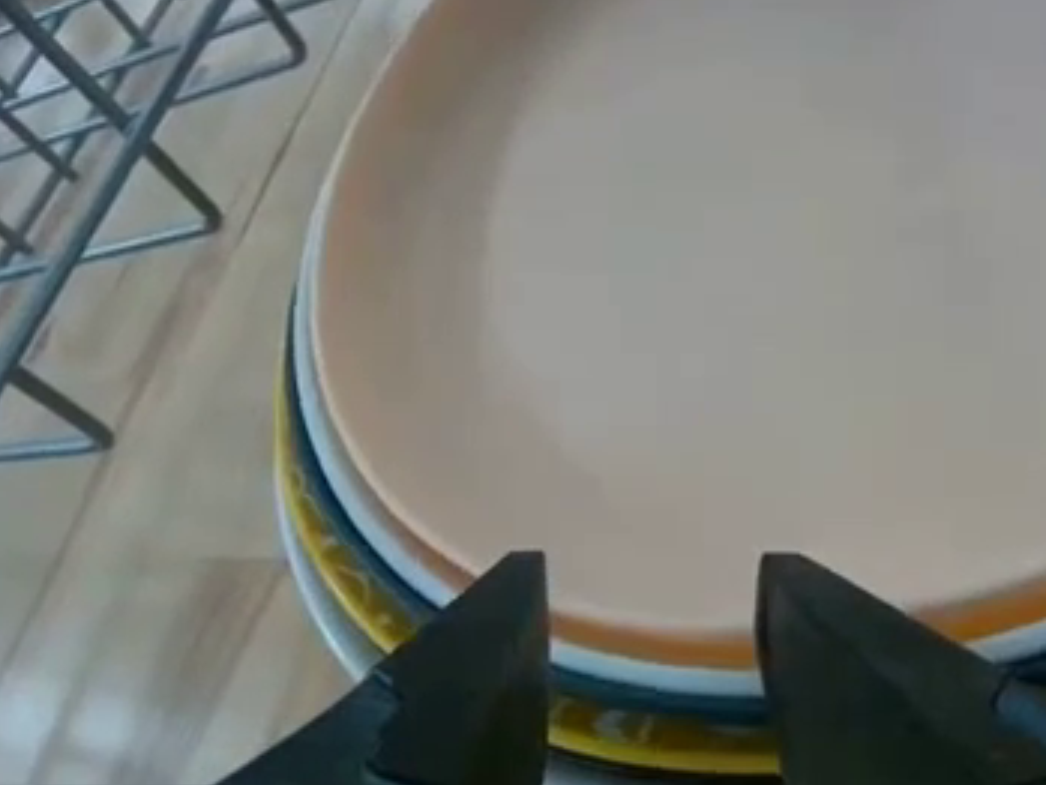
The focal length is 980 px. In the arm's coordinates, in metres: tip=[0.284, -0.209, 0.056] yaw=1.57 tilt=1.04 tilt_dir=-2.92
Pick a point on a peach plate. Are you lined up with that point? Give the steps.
Peach plate: pixel (915, 220)
Going straight down, the gripper lands at: (699, 652)
Error right in the picture ≈ 0.040 m
Error up in the picture ≈ 0.074 m
Picture right, in the arm's axes = (cos(yaw), sin(yaw)) = (cos(1.57), sin(1.57)) = (0.001, 1.000)
Picture up, in the arm's axes = (-sin(yaw), cos(yaw)) = (-1.000, 0.001)
Move = error right * picture right + error up * picture up = 0.040 * (0.001, 1.000) + 0.074 * (-1.000, 0.001) = (-0.074, 0.040) m
Target = tip + move = (0.284, -0.209) + (-0.074, 0.040) = (0.210, -0.169) m
Length of the move = sqrt((-0.074)^2 + 0.040^2) = 0.084 m
Lined up (within 0.02 m)? 0.084 >= 0.02, so no
